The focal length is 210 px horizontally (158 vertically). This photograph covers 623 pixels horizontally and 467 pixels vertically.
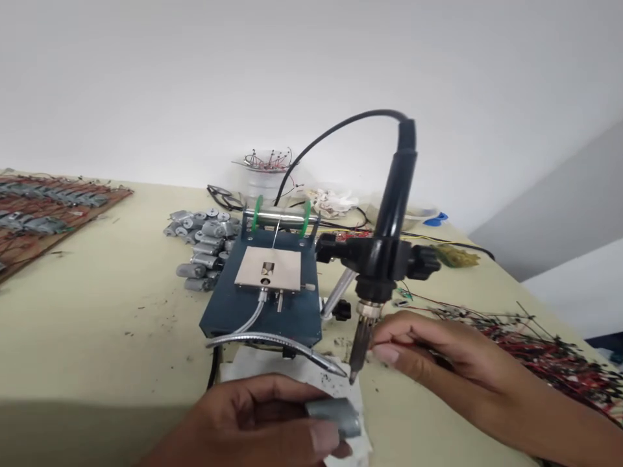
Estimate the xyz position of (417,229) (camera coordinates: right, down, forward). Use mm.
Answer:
(225, -10, 518)

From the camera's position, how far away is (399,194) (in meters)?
0.139

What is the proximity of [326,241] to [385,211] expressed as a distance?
0.048 m

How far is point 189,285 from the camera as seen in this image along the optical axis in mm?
253

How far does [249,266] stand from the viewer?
21.6 cm

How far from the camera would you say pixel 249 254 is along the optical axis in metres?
0.229

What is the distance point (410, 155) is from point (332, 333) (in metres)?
0.261

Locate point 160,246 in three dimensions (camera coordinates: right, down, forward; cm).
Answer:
(-25.7, 3.1, 32.5)

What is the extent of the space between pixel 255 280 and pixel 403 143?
0.185 m

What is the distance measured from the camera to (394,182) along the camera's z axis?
13.9cm

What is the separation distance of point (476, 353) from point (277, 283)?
14.9 cm

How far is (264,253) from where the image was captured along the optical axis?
0.237 m

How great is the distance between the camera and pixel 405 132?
14.4cm

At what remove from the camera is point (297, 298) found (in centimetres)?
21.8

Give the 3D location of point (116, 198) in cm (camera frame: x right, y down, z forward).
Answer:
(-42.7, -10.3, 39.6)

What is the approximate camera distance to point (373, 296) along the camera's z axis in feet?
0.435
